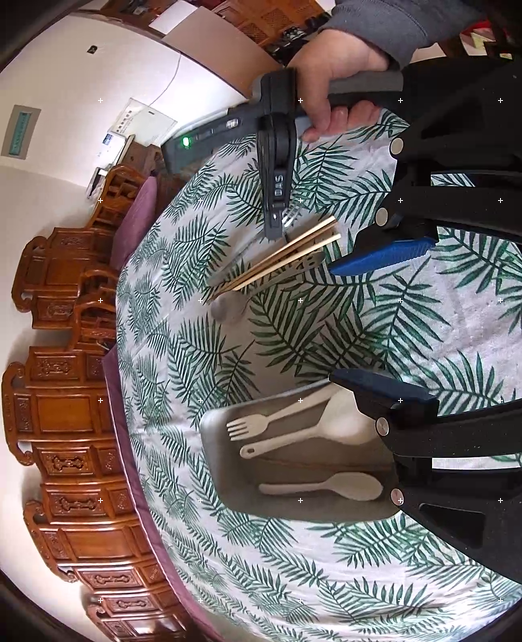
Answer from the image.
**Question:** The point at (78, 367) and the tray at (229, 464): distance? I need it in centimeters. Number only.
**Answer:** 117.3

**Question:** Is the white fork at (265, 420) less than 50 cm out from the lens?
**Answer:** Yes

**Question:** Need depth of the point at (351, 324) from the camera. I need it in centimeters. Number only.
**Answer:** 22.1

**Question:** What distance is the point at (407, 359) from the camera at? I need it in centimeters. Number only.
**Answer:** 18.5

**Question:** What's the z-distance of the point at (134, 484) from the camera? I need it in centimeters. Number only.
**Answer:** 77.2

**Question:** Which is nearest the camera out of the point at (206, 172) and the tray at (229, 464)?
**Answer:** tray at (229, 464)

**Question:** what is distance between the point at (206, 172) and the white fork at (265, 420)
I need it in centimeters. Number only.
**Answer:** 47.9

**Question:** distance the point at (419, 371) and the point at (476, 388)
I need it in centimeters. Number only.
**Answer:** 5.4

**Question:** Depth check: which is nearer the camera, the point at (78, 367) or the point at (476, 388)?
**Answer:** point at (476, 388)

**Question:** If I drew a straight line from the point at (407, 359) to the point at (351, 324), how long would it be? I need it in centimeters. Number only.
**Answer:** 6.1

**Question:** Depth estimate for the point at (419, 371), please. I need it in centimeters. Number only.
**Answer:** 17.6

